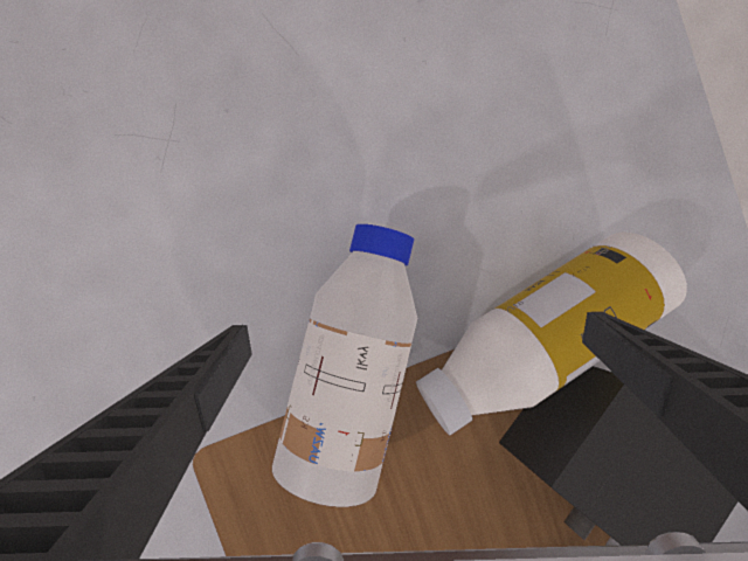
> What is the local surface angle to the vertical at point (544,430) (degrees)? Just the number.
0
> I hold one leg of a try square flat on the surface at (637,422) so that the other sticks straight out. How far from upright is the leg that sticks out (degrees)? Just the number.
0
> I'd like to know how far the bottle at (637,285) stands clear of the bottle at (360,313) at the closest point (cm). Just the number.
1
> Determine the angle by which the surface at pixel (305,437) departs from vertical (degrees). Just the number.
53
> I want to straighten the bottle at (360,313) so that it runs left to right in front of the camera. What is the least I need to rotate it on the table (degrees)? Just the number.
76
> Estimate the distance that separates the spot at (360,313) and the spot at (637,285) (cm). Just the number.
14
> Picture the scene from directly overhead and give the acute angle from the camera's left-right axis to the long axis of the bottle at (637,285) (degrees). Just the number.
30
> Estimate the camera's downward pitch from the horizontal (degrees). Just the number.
80
